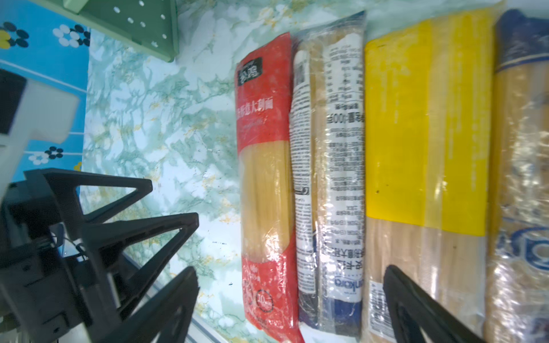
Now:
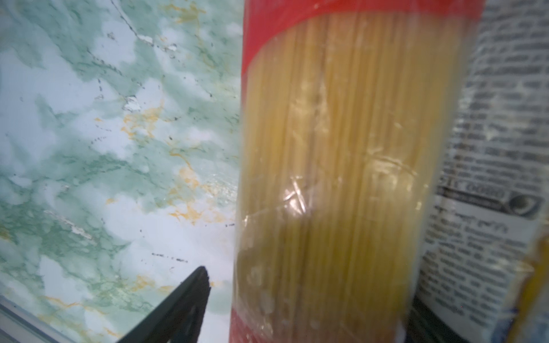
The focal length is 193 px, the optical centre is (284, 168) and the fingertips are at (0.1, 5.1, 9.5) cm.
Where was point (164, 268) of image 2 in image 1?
[217, 249]
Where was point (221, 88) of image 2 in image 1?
[234, 164]
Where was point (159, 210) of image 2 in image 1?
[215, 219]
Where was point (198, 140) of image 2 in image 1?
[228, 185]
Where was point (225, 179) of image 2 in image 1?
[238, 200]
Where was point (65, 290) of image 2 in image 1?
[178, 267]
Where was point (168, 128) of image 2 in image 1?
[217, 182]
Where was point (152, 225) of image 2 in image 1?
[212, 227]
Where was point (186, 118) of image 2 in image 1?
[223, 177]
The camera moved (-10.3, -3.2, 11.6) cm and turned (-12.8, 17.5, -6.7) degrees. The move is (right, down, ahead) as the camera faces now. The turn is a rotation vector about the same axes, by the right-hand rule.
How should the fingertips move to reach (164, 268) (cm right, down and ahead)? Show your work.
In image 1: (217, 249)
Lens distortion: small, but non-square pixels can throw off triangulation
Depth by eye ≈ 13.1 cm
Right of the camera ≈ -8.2 cm
Down from the camera ≈ 6.4 cm
From the fingertips = (right, down, depth) − fingertips = (-8.2, 6.4, 13.1) − (0.1, 5.1, 9.5) = (-8.3, 1.3, 3.6) cm
Between the fingers? no
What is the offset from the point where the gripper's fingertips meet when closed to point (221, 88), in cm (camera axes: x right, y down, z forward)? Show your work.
In image 1: (234, 164)
Lens distortion: small
Without the rotation = (234, 164) rotated by (12.8, -17.5, 6.7) degrees = (164, 105)
Shift in x = 164 − 221 = -57 px
Pixels from centre = 164 − 284 = -120 px
Depth = (focal length × move right − pixels from centre × move ahead) / shift = (193 × (-10.3) − (-120) × 11.6) / (-57) = (-1987.9 − (-1392)) / (-57) = -595.9 / (-57) = 10.5 cm
Right of the camera ≈ -3.5 cm
Down from the camera ≈ -4.1 cm
From the fingertips = (right, down, depth) − fingertips = (-3.5, -4.1, 10.5) − (0.1, 5.1, 9.5) = (-3.6, -9.2, 1.0) cm
Between the fingers? no
